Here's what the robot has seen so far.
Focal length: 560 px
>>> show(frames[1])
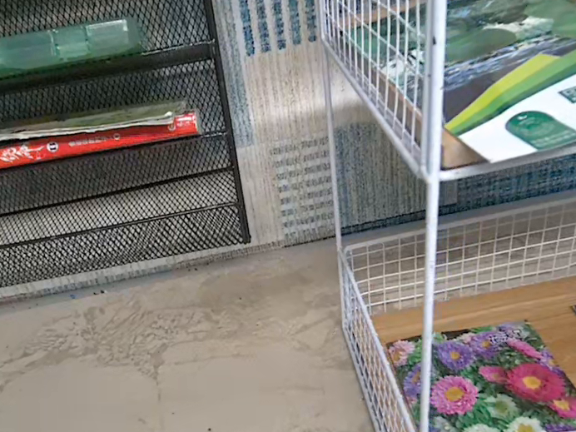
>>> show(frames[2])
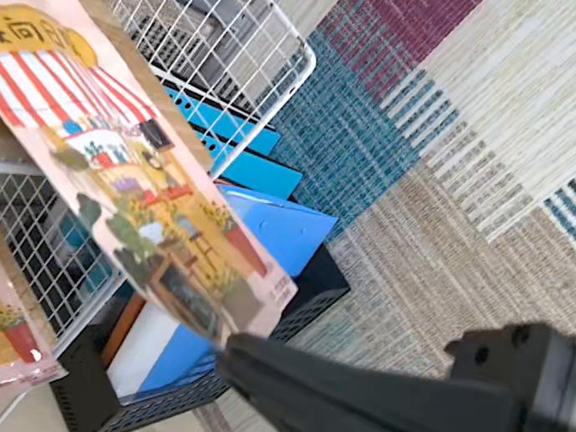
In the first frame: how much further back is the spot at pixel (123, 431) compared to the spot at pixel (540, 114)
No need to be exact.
The gap is 0.23 m.
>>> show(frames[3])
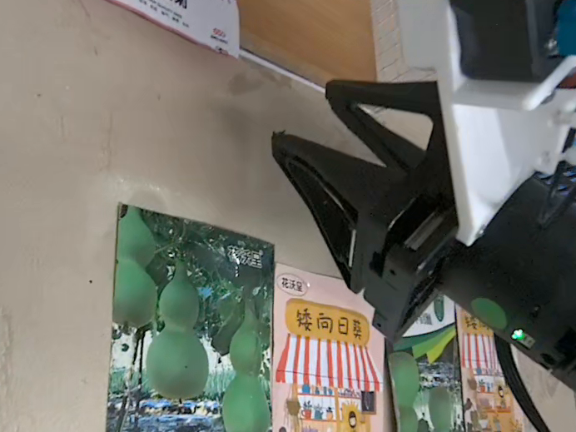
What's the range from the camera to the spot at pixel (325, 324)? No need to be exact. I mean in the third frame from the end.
0.52 m, roughly.
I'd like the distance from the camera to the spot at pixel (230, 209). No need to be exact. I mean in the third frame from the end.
The depth is 0.60 m.
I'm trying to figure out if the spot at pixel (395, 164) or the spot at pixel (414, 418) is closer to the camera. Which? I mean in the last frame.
the spot at pixel (395, 164)
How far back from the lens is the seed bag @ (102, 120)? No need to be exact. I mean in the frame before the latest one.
About 0.22 m.
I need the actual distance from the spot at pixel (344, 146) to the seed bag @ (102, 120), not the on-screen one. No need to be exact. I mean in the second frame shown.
0.54 m or so.
